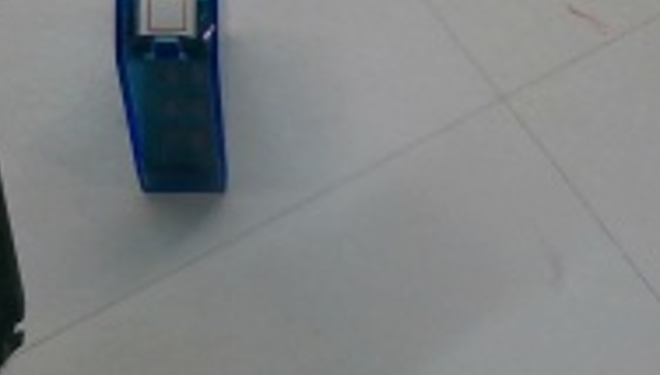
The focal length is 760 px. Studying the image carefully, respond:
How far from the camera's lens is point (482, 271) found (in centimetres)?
18.8

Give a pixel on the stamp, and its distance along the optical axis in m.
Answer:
(170, 29), 0.144 m

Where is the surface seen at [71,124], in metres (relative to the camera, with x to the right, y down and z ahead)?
(-0.064, -0.016, 0.192)

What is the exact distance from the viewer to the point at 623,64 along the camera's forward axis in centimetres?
22.2

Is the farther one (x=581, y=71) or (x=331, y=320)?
(x=581, y=71)

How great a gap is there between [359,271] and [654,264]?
0.077 metres

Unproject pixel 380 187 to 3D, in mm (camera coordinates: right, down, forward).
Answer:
(13, 0, 195)

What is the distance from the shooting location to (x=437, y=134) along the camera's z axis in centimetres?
20.4

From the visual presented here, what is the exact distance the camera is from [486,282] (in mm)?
187

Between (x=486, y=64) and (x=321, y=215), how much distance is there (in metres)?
0.067

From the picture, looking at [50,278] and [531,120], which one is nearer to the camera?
[50,278]

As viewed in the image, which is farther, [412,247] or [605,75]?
[605,75]

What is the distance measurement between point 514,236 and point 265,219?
0.207ft

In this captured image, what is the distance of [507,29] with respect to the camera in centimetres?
22.3

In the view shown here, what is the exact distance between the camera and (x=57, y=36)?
204 mm

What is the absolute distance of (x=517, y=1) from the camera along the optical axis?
0.227m

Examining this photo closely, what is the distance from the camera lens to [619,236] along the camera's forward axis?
0.197 meters

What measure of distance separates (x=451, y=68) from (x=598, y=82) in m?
0.043
